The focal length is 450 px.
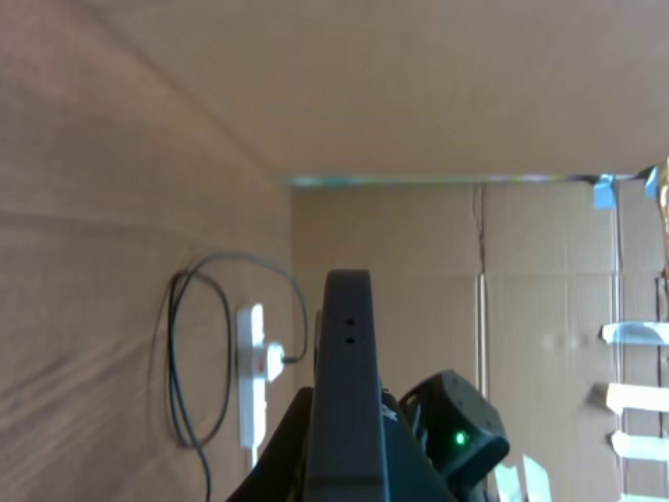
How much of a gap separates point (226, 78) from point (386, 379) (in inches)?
30.41

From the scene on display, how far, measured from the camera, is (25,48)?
0.288 meters

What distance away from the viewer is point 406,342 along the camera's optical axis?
1.041 meters

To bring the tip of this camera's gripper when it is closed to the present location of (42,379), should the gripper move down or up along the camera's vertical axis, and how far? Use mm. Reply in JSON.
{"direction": "down", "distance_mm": 48}

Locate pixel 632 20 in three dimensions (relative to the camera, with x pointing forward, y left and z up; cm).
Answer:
(37.8, -25.8, 20.0)

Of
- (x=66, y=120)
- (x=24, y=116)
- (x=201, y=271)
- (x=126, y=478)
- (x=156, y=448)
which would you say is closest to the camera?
(x=24, y=116)

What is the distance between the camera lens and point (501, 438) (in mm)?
315

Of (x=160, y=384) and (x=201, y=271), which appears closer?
(x=160, y=384)

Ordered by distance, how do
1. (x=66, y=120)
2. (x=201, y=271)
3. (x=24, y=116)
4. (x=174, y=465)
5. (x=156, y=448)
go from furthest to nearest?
1. (x=201, y=271)
2. (x=174, y=465)
3. (x=156, y=448)
4. (x=66, y=120)
5. (x=24, y=116)

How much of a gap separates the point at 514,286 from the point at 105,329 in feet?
2.888

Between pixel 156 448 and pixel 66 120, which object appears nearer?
pixel 66 120

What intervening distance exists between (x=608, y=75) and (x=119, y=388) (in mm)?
582

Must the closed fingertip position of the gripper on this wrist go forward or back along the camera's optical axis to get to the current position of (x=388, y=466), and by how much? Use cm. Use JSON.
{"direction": "back", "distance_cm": 3.2}

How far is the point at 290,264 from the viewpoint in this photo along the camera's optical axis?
3.443 ft

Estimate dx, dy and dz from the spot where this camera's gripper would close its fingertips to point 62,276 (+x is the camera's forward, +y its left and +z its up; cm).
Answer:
(22.0, 18.9, 1.6)

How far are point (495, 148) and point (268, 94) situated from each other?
0.431 meters

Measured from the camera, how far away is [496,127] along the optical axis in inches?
26.11

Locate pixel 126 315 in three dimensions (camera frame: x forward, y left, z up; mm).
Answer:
(389, 176, -55)

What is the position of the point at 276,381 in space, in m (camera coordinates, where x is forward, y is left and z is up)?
(0.891, 0.112, -0.255)

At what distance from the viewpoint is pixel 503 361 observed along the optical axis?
39.88 inches

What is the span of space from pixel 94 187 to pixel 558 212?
3.118 feet

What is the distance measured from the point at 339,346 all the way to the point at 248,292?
656mm

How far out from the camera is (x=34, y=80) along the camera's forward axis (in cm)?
29.5

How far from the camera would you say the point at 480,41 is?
41.8 cm

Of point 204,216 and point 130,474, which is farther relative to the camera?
point 204,216

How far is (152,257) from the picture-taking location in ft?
1.430

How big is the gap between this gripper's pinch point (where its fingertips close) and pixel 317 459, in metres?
0.030
